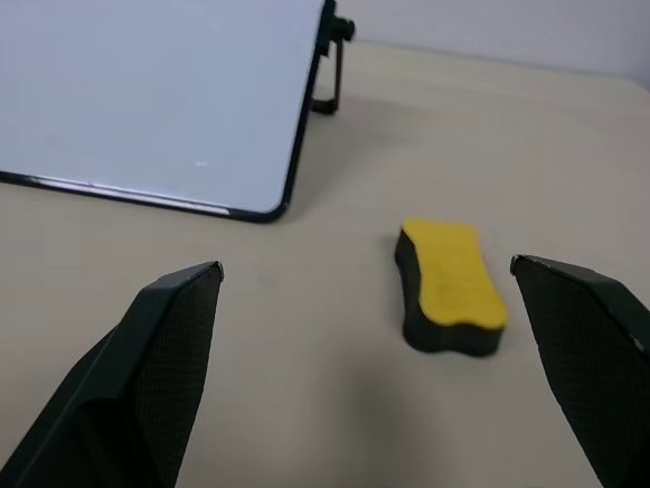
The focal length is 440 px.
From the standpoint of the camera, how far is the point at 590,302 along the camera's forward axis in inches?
2.97

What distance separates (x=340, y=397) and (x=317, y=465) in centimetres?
2.9

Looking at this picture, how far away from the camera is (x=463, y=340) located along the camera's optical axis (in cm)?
18.2

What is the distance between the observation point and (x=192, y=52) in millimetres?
240

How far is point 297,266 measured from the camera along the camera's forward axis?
0.231 meters

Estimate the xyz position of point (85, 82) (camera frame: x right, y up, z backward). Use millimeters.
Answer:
(-133, 90, -241)

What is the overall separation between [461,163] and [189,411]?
1.015 feet

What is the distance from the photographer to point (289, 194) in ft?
0.811

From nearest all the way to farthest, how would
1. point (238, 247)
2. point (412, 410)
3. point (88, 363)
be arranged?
point (88, 363) → point (412, 410) → point (238, 247)

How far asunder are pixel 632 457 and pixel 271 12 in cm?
24.4

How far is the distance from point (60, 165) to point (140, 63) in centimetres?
7.3

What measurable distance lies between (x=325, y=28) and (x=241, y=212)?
11.0cm

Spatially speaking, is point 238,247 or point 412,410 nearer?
point 412,410

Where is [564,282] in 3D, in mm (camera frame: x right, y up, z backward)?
(46, -7, -84)

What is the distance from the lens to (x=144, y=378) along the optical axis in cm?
6.3

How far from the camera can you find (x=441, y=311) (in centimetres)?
18.0

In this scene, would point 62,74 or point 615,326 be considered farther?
point 62,74

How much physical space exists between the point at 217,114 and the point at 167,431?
0.665 ft

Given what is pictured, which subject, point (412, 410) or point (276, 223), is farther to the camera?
point (276, 223)

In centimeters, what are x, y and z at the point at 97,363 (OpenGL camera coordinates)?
(-3.3, -1.7, -6.3)

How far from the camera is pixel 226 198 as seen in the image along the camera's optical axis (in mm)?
247

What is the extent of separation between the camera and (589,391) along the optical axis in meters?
0.076

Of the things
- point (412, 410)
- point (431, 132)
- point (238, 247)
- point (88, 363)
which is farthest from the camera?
point (431, 132)
